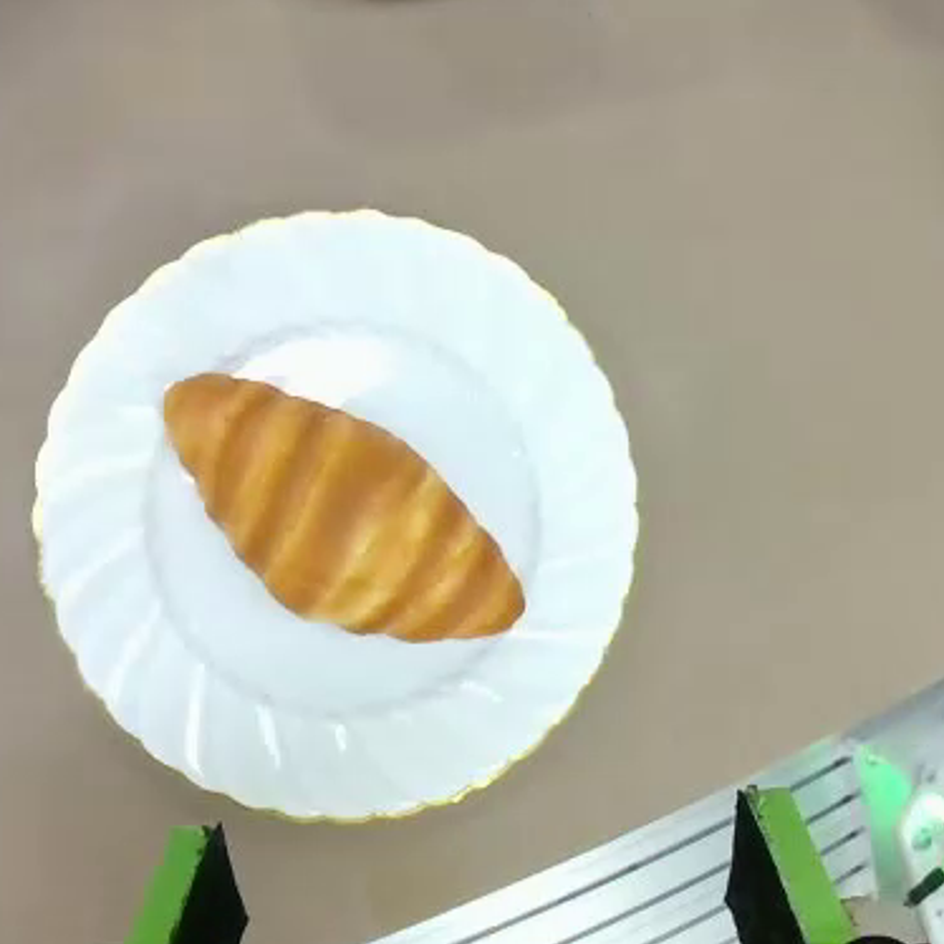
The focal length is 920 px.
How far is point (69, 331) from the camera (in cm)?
32.6
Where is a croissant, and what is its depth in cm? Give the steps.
Position in the image: (324, 503)
Edge pixels: (219, 375), (444, 638)
Apparent size = sqrt((444 - 219)^2 + (638 - 375)^2) = 346 px
Physical size ≈ 12.7 cm
Depth = focal length * physical size / apparent size = 920 * 12.7 / 346 = 33.8 cm
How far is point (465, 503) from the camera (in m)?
0.355
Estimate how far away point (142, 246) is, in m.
0.330
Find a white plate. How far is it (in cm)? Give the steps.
Position in the image: (382, 316)
Edge pixels: (335, 215), (335, 816)
Apparent size = 816 - 215 = 601 px
Physical size ≈ 23.0 cm
Depth = focal length * physical size / apparent size = 920 * 23.0 / 601 = 35.2 cm
